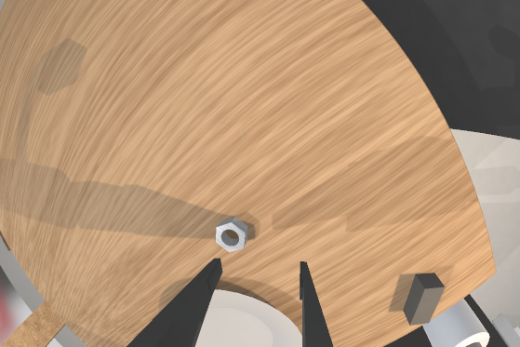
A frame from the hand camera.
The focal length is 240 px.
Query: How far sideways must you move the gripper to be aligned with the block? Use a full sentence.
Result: Compared with the fingertips, the block sits off to the side by 6.0 inches to the right.
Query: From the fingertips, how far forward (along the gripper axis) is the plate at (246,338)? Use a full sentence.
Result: In the gripper's forward direction, the gap from the tips to the plate measures 1.6 inches.
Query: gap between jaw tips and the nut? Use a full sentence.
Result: The gap from the gripper tips to the nut is around 2.0 inches.
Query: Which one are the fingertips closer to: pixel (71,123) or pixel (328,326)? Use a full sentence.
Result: Relative to the fingertips, the closer of pixel (71,123) and pixel (328,326) is pixel (328,326).
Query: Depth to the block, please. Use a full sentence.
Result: From the lens, the block is about 7.9 inches away.
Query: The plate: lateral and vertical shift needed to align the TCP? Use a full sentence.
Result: To center the plate on the tool axis, the gripper moves 1.2 inches to the left and 5.5 inches down.
